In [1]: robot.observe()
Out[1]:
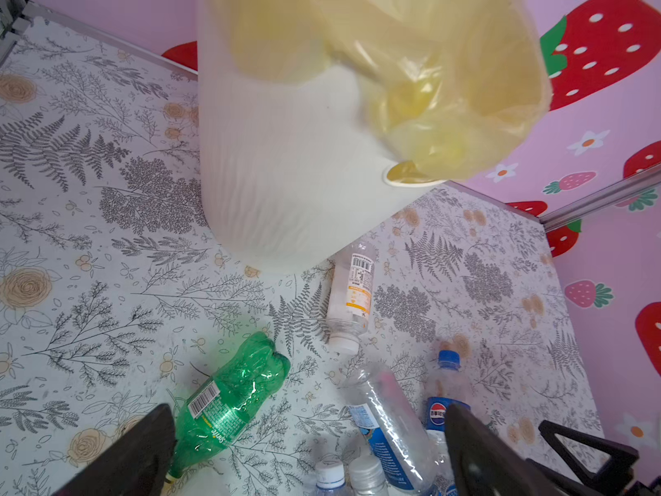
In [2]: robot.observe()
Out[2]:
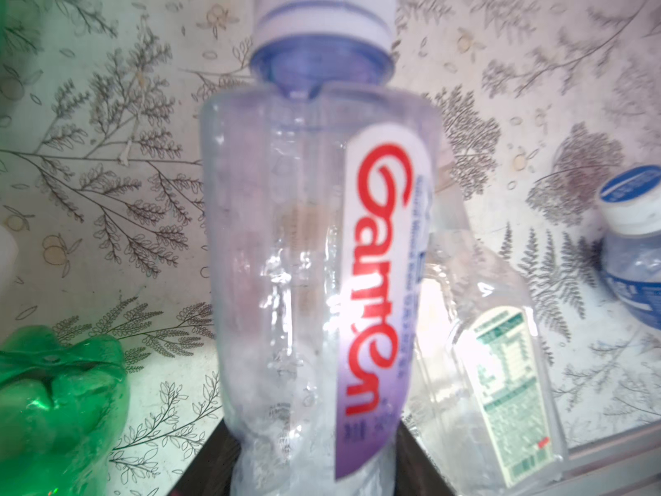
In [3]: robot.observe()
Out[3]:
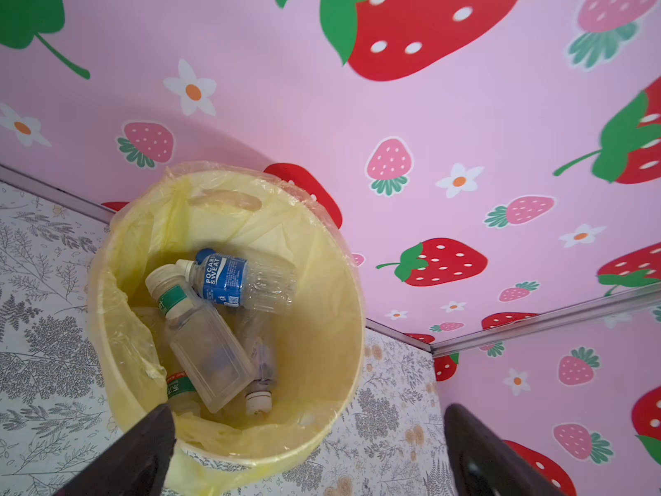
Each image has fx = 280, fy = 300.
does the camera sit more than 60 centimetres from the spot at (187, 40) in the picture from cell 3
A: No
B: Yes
A
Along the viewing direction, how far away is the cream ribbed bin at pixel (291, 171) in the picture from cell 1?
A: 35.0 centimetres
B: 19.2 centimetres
B
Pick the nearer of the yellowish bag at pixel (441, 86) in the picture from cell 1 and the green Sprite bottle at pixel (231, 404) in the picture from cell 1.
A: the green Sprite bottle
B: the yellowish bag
B
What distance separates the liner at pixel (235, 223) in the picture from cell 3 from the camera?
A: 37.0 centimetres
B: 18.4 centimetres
A
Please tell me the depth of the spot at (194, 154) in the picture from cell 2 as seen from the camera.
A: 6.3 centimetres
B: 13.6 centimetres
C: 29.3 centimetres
B
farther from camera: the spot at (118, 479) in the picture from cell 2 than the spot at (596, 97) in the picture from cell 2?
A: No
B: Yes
A
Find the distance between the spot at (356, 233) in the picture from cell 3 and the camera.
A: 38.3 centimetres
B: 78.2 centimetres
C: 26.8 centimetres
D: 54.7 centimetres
D
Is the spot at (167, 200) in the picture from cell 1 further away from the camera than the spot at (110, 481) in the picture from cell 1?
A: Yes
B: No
A
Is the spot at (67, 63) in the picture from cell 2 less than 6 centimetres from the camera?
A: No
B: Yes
A
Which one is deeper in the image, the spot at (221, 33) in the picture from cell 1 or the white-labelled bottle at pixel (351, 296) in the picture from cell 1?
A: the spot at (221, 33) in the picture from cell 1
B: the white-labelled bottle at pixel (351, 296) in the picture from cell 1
B
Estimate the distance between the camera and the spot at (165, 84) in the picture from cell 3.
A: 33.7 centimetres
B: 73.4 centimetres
A
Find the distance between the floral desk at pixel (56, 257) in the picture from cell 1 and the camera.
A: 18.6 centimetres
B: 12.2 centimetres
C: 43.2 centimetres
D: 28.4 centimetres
D
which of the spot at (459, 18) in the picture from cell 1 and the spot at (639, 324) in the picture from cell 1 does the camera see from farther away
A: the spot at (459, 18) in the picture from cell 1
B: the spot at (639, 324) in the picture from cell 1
B
